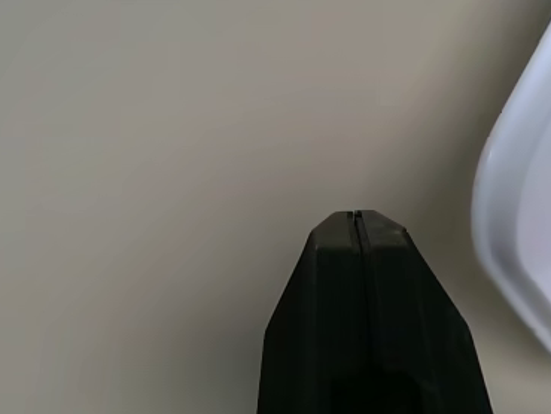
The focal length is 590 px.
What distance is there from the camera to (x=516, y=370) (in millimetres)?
149

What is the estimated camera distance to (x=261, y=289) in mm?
170

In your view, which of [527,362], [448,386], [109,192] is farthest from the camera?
[109,192]

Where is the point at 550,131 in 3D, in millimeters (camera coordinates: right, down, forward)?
(47, -13, 97)

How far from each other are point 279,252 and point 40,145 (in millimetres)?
91

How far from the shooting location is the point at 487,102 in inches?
6.90

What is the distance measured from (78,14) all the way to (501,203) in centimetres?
18.0

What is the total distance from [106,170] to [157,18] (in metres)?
0.059

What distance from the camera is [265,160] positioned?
184 mm

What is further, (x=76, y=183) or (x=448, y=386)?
(x=76, y=183)

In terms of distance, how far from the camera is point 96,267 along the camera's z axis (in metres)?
0.182

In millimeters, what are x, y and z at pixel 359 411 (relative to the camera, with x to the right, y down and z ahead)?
(10, 23, 66)

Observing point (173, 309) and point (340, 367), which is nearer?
point (340, 367)

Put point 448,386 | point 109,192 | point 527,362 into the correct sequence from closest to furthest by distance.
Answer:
1. point 448,386
2. point 527,362
3. point 109,192

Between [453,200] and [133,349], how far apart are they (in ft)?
0.334

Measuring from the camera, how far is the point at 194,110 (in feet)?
0.638

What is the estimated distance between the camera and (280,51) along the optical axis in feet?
0.643

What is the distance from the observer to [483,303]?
0.512ft

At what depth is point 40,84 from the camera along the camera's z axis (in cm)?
21.0

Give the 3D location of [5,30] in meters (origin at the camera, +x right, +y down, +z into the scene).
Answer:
(-0.099, -0.065, 0.222)

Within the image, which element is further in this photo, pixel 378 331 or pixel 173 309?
pixel 173 309

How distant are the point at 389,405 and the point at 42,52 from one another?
192 mm

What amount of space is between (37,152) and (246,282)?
0.086 m
